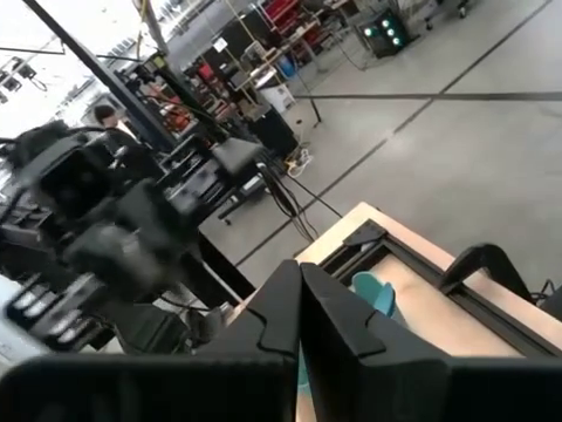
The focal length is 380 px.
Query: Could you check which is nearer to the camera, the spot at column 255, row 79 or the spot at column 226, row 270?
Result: the spot at column 226, row 270
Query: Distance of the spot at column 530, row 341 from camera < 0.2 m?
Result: no
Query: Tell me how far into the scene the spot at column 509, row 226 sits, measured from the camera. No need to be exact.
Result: 1.6 m
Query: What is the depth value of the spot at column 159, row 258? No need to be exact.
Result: 0.2 m
